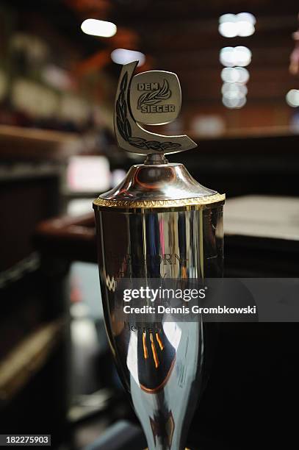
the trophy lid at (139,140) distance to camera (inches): 27.5
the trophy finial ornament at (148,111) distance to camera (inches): 27.0
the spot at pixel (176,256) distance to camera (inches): 25.7
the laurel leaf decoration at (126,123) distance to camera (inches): 27.5
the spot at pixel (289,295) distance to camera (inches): 29.5
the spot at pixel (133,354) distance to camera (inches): 27.0
